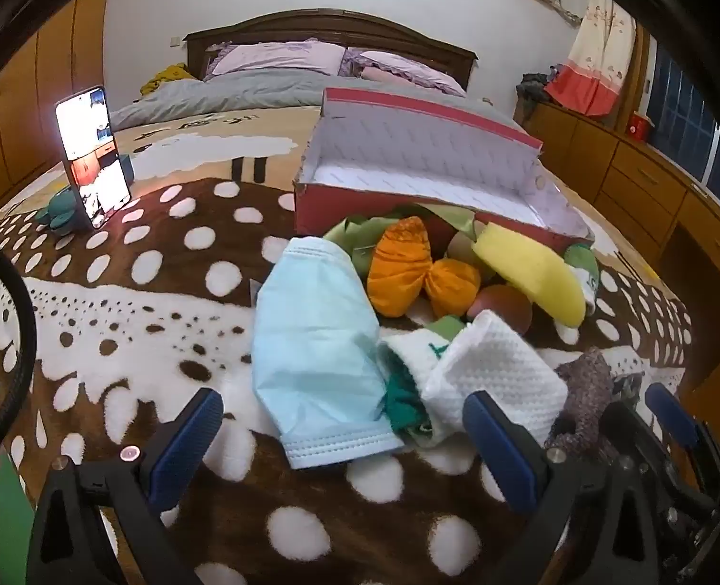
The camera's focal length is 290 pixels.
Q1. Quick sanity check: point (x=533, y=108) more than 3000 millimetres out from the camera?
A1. No

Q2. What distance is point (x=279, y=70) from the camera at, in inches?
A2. 41.1 inches

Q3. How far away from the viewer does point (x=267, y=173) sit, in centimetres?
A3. 28.1 centimetres

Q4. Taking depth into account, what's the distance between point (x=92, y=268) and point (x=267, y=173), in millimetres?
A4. 199 millimetres

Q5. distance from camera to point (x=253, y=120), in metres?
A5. 0.576 metres

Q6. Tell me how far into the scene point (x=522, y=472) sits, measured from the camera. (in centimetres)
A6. 6.0 centimetres

